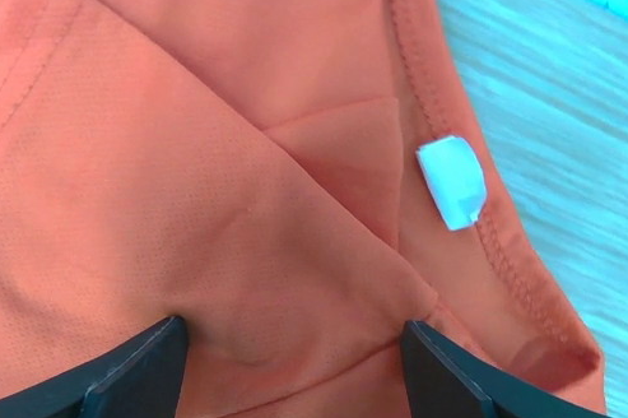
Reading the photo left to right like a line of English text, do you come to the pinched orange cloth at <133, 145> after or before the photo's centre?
before

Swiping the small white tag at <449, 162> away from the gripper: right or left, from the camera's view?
right

